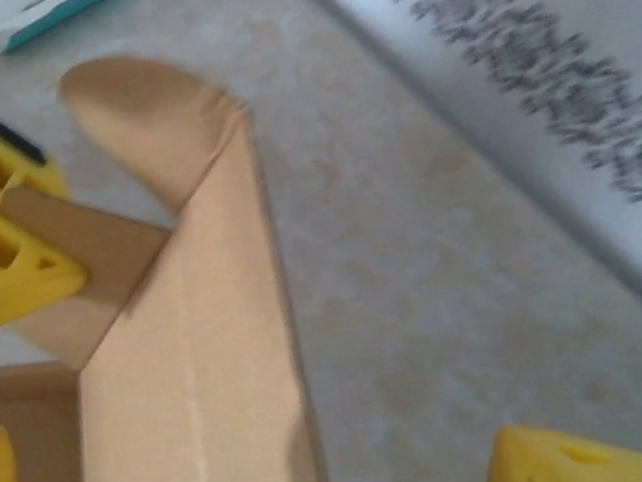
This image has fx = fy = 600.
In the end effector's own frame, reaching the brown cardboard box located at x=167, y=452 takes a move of 24 millimetres to the left, 60 millimetres down and 59 millimetres forward.
